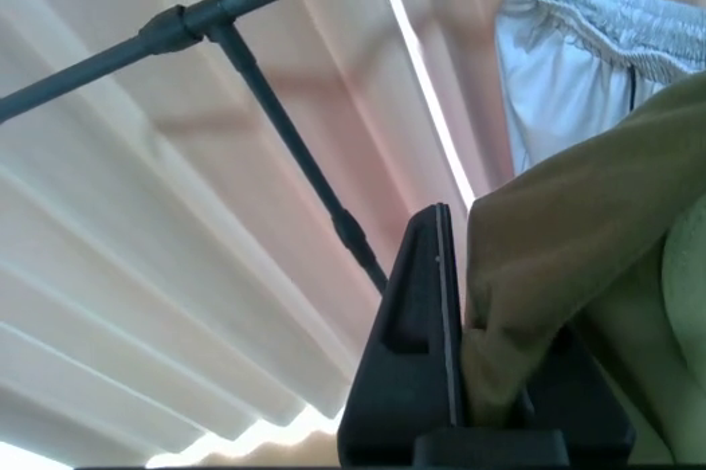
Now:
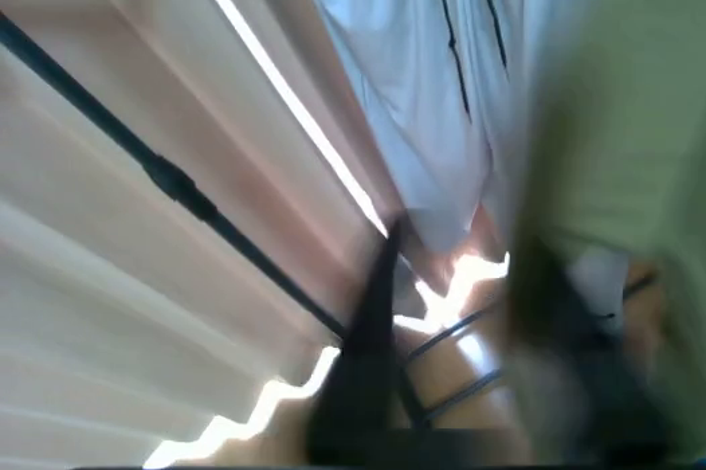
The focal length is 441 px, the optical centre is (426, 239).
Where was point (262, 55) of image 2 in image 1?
[444, 131]
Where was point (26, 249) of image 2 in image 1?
[219, 241]
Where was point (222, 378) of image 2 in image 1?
[321, 375]
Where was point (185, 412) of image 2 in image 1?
[284, 394]
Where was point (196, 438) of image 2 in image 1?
[285, 417]
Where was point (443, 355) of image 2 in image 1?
hidden
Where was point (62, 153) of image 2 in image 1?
[268, 178]
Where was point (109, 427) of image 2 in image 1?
[225, 387]
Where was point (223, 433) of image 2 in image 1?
[307, 420]
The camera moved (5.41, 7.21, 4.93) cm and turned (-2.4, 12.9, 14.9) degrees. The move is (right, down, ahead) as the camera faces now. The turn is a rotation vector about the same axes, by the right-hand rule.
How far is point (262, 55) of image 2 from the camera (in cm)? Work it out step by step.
Same point in image 1: (444, 131)
Lens distortion: small
Corrected for the turn = (444, 131) rotated by (2.4, -12.9, -14.9) degrees = (312, 121)
Disparity in y = 121 - 55 = 66 px
Pixels from centre = 121 - 239 = -118 px
Depth = (focal length * move down - pixels from centre * move ahead) / disparity = (441 * 7.21 - (-118) * 4.93) / 66 = (3179.61 - (-581.74)) / 66 = 3761.35 / 66 = 57.0 cm
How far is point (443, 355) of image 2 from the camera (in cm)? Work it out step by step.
Same point in image 1: hidden, so can't triangulate
Depth: about 111.7 cm
